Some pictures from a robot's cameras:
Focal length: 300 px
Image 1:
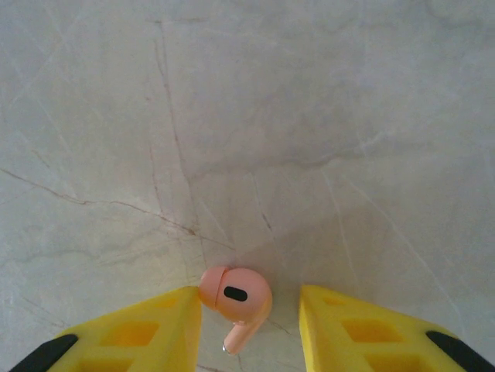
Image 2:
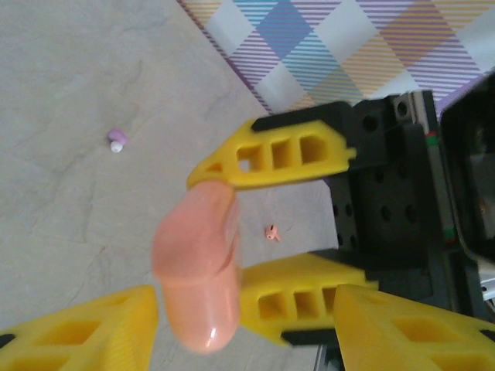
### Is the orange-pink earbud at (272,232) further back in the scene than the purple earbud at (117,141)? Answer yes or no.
yes

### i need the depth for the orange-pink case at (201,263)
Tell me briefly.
77 mm.

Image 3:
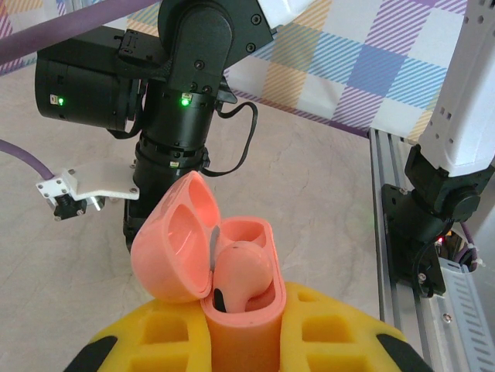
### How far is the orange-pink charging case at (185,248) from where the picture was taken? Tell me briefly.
Close to 79 mm.

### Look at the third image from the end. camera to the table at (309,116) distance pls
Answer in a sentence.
The depth is 78 mm.

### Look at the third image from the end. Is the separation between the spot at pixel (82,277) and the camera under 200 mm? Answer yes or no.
yes

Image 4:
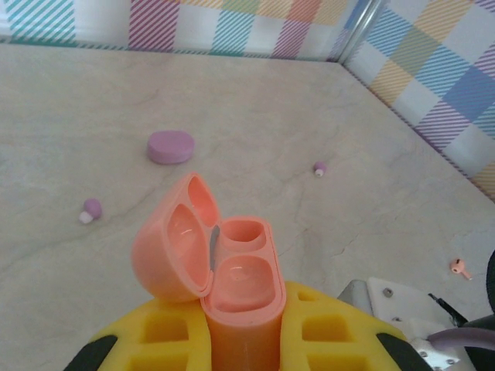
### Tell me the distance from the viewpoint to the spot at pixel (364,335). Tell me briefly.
Roughly 60 mm.

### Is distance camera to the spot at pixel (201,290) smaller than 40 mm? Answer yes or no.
no

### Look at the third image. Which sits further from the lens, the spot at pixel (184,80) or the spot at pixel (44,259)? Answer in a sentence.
The spot at pixel (44,259) sits farther back.

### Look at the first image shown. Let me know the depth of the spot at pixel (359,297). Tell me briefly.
Estimated at 90 mm.

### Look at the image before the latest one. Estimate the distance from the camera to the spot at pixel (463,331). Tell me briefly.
About 355 mm from the camera.

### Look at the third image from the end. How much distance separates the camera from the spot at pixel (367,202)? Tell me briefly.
140 mm.

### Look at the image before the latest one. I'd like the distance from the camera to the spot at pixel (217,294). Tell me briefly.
About 72 mm from the camera.

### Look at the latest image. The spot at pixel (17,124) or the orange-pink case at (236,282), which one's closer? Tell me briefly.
The orange-pink case at (236,282), I think.

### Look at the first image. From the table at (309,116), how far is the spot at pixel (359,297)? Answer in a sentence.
I get 55 mm.

